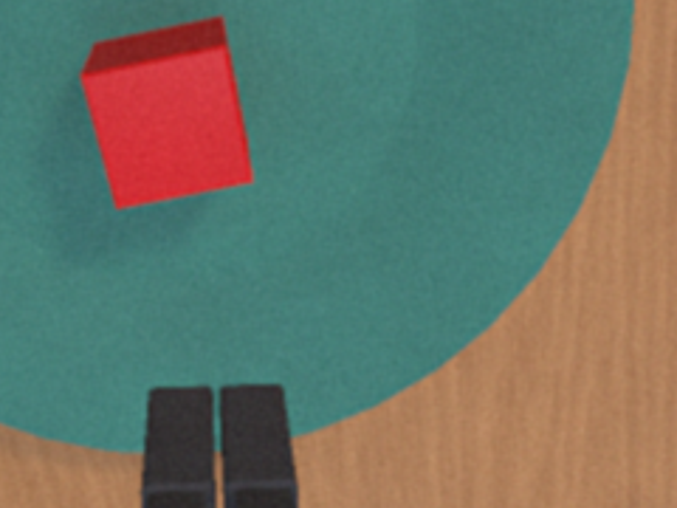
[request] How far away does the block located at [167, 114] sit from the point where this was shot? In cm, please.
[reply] roughly 21.4 cm
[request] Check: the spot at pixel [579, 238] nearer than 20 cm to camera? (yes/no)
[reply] no
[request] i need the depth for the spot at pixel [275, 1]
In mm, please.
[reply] roughly 239 mm
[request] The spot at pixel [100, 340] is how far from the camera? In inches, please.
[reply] roughly 10.5 in
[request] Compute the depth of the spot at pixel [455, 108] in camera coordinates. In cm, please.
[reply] roughly 25.3 cm
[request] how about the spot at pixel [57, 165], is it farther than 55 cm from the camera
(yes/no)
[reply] no
